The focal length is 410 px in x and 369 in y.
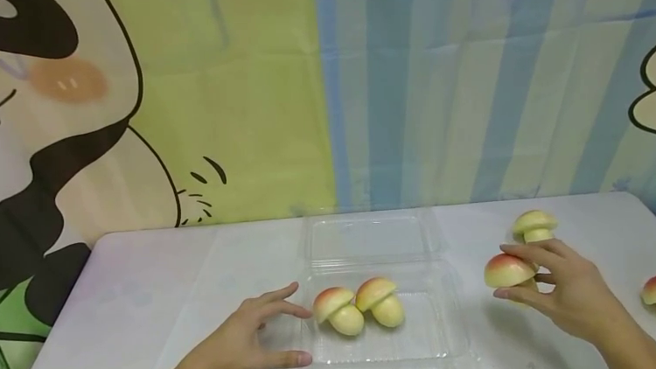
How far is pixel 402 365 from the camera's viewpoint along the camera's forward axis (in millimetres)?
511

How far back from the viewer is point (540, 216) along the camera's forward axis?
0.64m

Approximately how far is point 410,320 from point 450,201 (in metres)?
0.28

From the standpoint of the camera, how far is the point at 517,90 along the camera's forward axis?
62.0cm

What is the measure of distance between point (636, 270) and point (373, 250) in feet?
1.30

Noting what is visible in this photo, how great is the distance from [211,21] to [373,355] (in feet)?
1.69

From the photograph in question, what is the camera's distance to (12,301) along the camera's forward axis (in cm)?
55.5

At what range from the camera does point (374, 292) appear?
0.54 metres

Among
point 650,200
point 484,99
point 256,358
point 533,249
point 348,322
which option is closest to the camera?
point 256,358

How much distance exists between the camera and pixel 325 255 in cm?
66.6

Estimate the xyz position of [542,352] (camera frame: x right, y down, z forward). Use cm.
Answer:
(28.1, 24.4, 51.0)

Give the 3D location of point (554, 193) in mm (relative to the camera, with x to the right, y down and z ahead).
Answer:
(426, 20, 763)

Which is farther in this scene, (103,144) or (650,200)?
(650,200)

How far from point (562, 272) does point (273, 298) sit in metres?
0.34

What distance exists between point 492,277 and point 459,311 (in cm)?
10.3

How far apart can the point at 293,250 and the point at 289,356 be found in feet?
0.81

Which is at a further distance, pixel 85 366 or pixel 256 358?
pixel 85 366

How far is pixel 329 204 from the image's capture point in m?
0.75

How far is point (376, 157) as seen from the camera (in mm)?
679

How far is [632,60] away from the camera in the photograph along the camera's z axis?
61.6 cm

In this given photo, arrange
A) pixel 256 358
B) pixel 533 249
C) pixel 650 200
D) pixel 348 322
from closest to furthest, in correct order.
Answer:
pixel 256 358 < pixel 533 249 < pixel 348 322 < pixel 650 200

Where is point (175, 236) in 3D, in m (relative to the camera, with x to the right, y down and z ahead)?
(-0.277, 0.105, 0.745)
